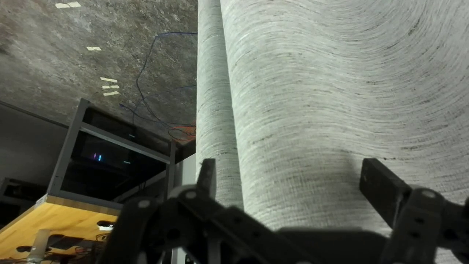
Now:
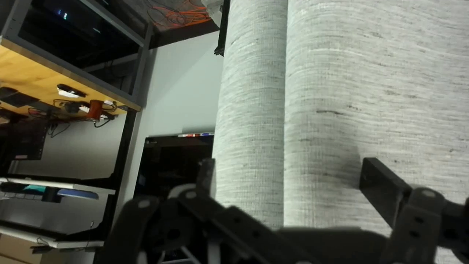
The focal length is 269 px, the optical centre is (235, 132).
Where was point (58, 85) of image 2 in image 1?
[98, 223]
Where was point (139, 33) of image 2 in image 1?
[164, 152]
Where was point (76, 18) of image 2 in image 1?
[109, 156]
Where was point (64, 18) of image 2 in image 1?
[99, 160]
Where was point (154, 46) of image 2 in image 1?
[179, 160]
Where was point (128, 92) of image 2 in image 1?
hidden
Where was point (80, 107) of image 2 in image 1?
hidden
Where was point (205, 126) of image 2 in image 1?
hidden
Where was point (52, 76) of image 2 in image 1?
[91, 216]
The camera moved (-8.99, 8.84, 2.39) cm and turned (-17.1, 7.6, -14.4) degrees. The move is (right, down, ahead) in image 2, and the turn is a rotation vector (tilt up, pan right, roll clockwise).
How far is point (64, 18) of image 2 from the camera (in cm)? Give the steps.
Same point in image 1: (99, 160)
Lens distortion: small
Without the rotation = (99, 160) rotated by (17.1, -7.6, 14.4) degrees = (53, 34)
Shift in y = 34 − 18 = 16 px
Pixels from centre = 34 − 132 = -98 px
Depth = (focal length × move down − pixels from centre × move ahead) ÷ shift = (269 × 8.84 − (-98) × 2.39) ÷ 16 = (2377.96 − (-234.22)) ÷ 16 = 2612.18 ÷ 16 = 163.3 cm
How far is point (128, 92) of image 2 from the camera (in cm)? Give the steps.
Same point in image 1: hidden, so can't triangulate
Estimated depth ≈ 201.7 cm
